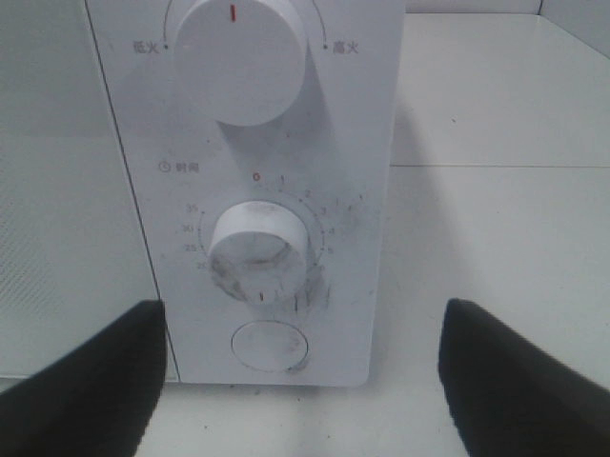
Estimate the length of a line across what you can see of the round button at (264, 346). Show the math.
True size ≈ 3.5 cm
Opposite edges: (232, 346), (307, 346)
Size in the image = 307 - 232 = 75 px
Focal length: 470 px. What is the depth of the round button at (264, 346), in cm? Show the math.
Distance from the camera = focal length · true size / size in the image = 470 · 3.5 / 75 = 21.9 cm
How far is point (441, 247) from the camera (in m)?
0.353
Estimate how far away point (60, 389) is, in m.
0.076
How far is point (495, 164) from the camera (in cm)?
45.5
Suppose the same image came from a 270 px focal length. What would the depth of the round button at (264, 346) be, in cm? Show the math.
Distance from the camera = focal length · true size / size in the image = 270 · 3.5 / 75 = 12.6 cm
